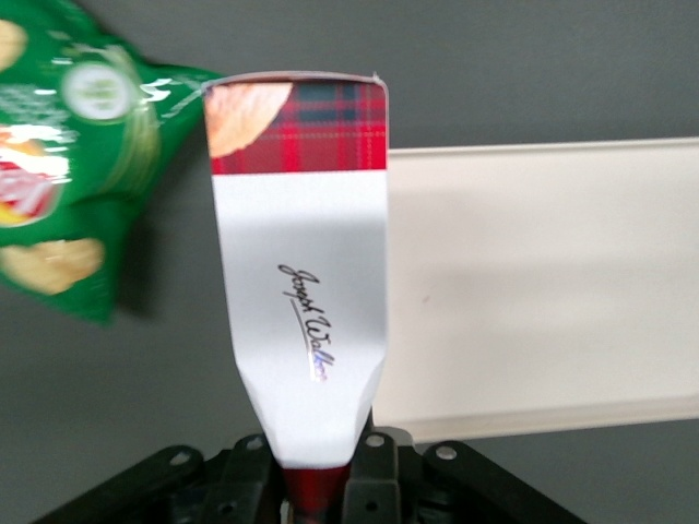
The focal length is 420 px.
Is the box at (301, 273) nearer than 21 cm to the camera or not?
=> Yes
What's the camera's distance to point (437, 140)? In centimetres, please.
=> 35.4
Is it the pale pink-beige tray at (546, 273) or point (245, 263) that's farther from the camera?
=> pale pink-beige tray at (546, 273)
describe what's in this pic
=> A black gripper holds a white box with a red plaid end over a grey surface, with a shiny green snack bag on the left and a pale beige tray on the right.
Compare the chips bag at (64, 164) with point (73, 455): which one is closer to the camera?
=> chips bag at (64, 164)
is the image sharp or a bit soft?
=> a bit soft
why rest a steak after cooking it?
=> Resting lets the juices settle so less runs out when you cut it.
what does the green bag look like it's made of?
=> shiny plastic or foil film
